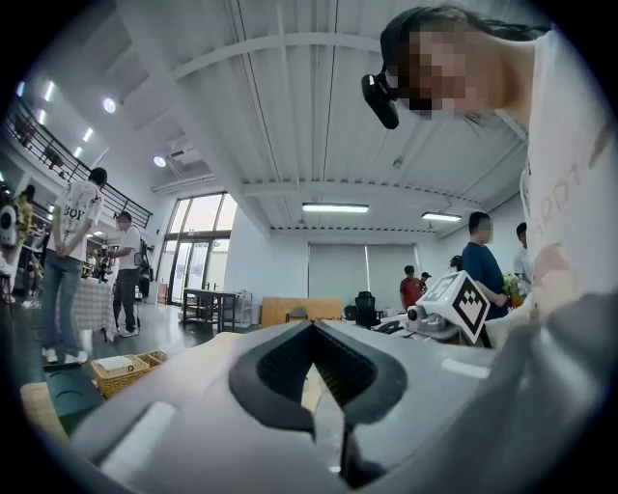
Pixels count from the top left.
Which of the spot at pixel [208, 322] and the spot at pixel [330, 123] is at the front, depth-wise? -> spot at pixel [330, 123]
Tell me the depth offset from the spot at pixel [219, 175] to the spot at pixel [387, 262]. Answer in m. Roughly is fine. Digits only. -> 2.4
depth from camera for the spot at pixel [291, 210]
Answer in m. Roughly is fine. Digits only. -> 3.3
